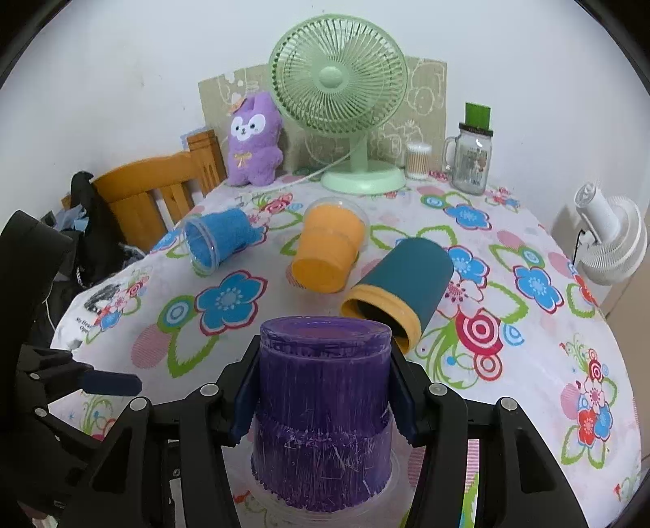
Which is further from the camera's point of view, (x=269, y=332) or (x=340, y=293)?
(x=340, y=293)

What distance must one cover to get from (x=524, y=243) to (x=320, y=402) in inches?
15.68

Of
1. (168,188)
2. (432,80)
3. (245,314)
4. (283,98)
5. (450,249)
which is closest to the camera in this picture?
(245,314)

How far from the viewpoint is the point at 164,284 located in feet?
0.96

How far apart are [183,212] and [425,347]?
0.76 meters

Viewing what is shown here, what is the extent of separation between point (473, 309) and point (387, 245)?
13.6 centimetres

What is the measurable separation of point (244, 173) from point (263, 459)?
0.55 metres

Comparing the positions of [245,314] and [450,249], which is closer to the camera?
[245,314]

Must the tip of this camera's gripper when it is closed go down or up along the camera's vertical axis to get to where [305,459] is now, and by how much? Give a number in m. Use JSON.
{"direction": "down", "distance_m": 0.025}

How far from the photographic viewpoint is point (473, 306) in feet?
0.73

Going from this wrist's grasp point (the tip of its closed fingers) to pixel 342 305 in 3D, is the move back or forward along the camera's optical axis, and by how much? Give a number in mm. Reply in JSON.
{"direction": "forward", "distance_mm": 67}

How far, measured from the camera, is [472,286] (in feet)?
0.80

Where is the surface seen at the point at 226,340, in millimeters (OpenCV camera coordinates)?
(-93, 60, 223)

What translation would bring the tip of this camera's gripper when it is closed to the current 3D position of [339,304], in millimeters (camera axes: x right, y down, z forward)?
(16, -10, 117)

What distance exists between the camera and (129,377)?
0.14 meters

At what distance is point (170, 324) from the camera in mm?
241

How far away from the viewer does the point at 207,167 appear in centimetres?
55.8

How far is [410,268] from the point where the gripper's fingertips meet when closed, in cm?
10.5

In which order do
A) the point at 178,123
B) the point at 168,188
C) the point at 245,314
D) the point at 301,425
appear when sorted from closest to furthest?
1. the point at 301,425
2. the point at 245,314
3. the point at 178,123
4. the point at 168,188

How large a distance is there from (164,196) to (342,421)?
0.82 metres

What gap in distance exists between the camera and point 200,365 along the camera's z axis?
202 millimetres

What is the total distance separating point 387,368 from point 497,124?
0.67 meters

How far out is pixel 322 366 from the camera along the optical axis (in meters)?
0.08

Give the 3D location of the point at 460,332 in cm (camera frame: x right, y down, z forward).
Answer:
(12.8, 5.0, 20.4)

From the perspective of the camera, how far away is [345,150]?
54.7 cm

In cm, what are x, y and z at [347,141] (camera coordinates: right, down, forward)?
(5.8, -32.6, 53.3)

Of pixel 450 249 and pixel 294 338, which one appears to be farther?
pixel 450 249
